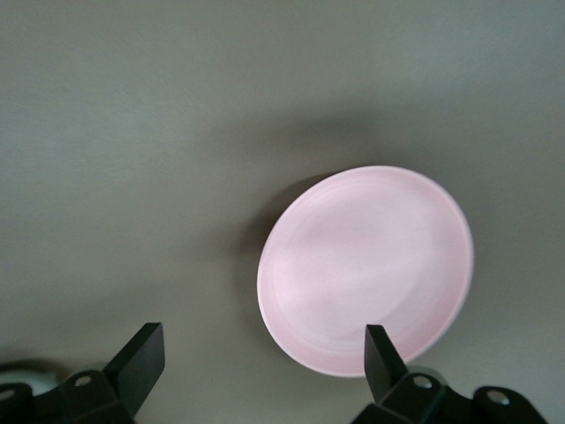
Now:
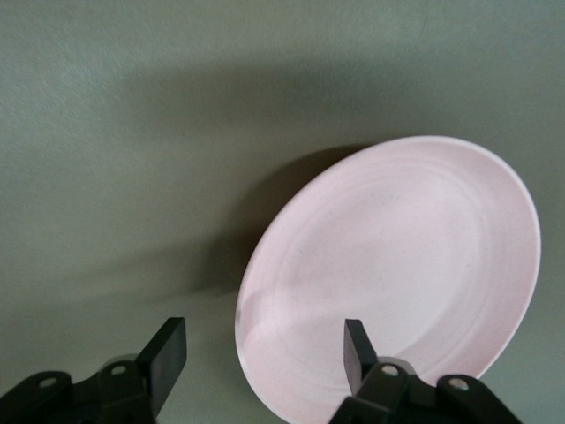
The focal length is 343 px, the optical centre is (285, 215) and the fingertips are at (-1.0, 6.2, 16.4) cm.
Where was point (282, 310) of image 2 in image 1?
[289, 282]
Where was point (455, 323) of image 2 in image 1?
[420, 298]
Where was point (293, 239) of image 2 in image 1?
[294, 233]
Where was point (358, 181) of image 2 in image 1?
[337, 195]
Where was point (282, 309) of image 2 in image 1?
[289, 282]
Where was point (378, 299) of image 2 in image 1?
[357, 277]
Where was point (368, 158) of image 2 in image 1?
[341, 180]
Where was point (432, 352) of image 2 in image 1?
[403, 320]
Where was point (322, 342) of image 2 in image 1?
[319, 308]
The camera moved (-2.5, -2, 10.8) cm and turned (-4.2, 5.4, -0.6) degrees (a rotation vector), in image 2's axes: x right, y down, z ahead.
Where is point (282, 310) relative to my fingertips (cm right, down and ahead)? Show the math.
Match in image 1: (289, 282)
Lens distortion: small
Without the rotation = (289, 282) rotated by (4.2, -5.4, 0.6) degrees = (256, 256)
Shift in y = 256 - 310 = -54 px
Pixels from centre = 256 - 215 = 41 px
Depth = (focal length * move down - pixels from centre * move ahead) / shift = (343 * (-2) - 41 * 10.8) / (-54) = (-686 - 442.8) / (-54) = -1128.8 / (-54) = 20.9 cm
Right of the camera = (x - centre x) * depth / focal length = (282 - 285) * 20.9 / 343 = -0.2 cm
Down from the camera = (y - centre y) * depth / focal length = (310 - 215) * 20.9 / 343 = 5.8 cm
From the fingertips = (right, down, depth) - fingertips = (-0.2, 5.8, 20.9) - (-1.0, 6.2, 16.4) = (0.8, -0.4, 4.5) cm
Would closing now pinch that exact spot? no
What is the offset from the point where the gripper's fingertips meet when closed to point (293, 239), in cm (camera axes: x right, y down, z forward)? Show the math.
Match in image 1: (294, 233)
Lens distortion: small
Without the rotation = (294, 233) rotated by (4.2, -5.4, 0.6) degrees = (262, 208)
Shift in x = 262 - 293 = -31 px
Pixels from centre = 262 - 285 = -23 px
Depth = (focal length * move right - pixels from centre * move ahead) / shift = (343 * (-2.5) - (-23) * 10.8) / (-31) = (-857.5 - (-248.4)) / (-31) = -609.1 / (-31) = 19.6 cm
Right of the camera = (x - centre x) * depth / focal length = (293 - 285) * 19.6 / 343 = 0.5 cm
Down from the camera = (y - centre y) * depth / focal length = (239 - 215) * 19.6 / 343 = 1.4 cm
From the fingertips = (right, down, depth) - fingertips = (0.5, 1.4, 19.6) - (-1.0, 6.2, 16.4) = (1.5, -4.8, 3.2) cm
Would closing now pinch that exact spot? no
